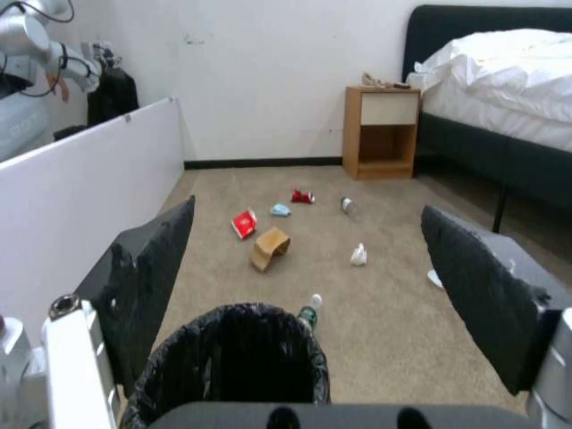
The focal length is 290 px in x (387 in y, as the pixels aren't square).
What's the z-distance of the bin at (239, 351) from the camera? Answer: Depth: 482 mm.
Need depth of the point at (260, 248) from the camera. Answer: Roughly 1065 mm.
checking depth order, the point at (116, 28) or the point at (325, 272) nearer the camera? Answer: The point at (325, 272), it seems.
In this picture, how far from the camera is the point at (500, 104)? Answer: The point at (500, 104) sits about 1305 mm away.
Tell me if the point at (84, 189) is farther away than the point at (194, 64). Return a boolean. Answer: False
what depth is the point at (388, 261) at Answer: 1160 mm from the camera.
